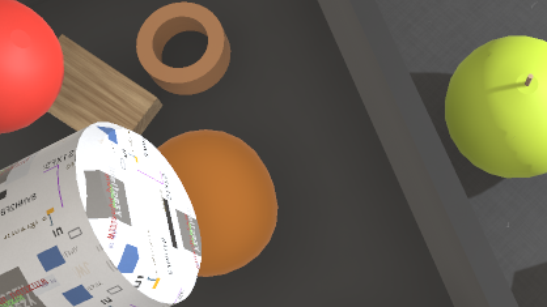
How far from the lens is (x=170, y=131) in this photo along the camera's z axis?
1.526 ft

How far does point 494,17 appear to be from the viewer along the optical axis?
0.460 meters

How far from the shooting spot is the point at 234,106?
0.464m

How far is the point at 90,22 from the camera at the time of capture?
49.2 cm

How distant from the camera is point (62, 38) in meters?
0.453

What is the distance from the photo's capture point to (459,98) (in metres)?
0.392

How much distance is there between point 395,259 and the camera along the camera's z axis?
426 mm

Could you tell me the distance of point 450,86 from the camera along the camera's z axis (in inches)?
15.95
